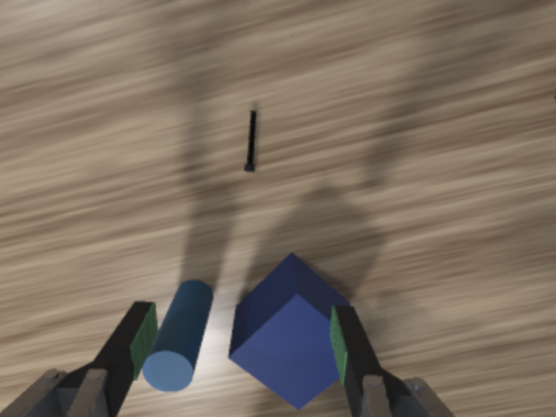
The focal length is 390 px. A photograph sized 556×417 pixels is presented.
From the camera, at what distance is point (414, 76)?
0.213m

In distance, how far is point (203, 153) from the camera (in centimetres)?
22.2

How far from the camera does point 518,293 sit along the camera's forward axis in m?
0.252

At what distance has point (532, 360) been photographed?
267mm

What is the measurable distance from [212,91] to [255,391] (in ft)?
0.666

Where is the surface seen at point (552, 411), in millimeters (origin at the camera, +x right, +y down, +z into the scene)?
(200, 149, 281)

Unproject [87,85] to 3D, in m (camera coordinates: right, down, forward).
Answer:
(-0.102, -0.064, 0.210)

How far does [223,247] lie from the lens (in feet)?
0.781

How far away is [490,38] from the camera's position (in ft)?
0.687

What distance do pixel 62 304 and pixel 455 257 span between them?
25.2 centimetres

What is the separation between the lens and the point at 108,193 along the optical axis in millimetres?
227

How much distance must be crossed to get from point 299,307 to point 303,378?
4.4 centimetres

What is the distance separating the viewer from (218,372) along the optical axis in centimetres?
26.5
